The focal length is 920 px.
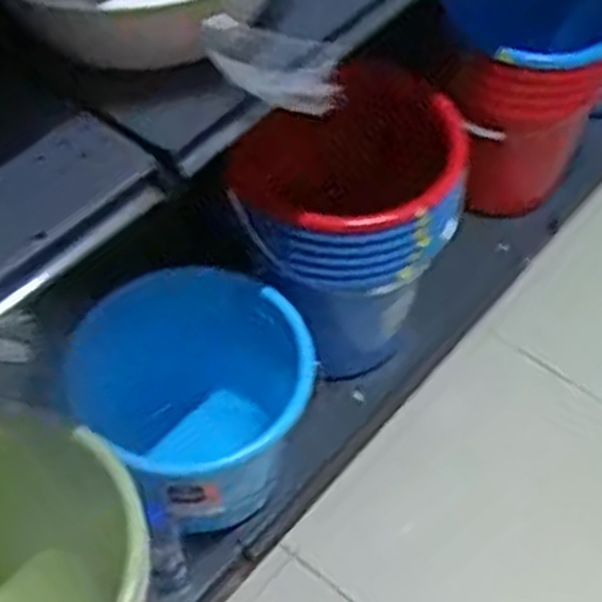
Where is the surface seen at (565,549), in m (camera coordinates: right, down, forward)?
(0.586, 0.551, 2.039)

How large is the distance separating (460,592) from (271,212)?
110.8 centimetres

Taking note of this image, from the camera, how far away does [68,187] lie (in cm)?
79.9

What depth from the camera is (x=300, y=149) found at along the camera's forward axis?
1346 mm

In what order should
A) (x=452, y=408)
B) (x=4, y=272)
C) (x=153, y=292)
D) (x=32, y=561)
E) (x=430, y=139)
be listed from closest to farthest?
(x=4, y=272)
(x=153, y=292)
(x=32, y=561)
(x=430, y=139)
(x=452, y=408)

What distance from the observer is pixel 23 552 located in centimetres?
136.8

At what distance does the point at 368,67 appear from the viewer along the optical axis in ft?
4.410

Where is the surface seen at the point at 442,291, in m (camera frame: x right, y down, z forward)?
(0.251, -0.017, 1.640)

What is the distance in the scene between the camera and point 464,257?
64.78 inches

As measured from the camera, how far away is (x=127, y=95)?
2.648 feet

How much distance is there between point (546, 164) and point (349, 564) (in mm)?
993

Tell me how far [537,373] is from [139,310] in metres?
1.089

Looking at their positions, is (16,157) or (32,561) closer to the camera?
(16,157)

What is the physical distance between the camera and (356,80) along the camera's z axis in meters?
1.345

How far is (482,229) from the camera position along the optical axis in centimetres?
164.6

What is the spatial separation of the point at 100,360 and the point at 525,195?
846 millimetres

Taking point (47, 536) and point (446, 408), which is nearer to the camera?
point (47, 536)

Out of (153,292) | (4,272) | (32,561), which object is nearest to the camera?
(4,272)

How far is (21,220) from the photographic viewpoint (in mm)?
785

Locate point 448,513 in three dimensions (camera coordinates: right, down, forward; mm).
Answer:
(337, 486, 2099)

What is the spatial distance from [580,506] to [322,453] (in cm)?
80.6

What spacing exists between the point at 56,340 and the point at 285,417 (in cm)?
31.9

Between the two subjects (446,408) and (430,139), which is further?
(446,408)
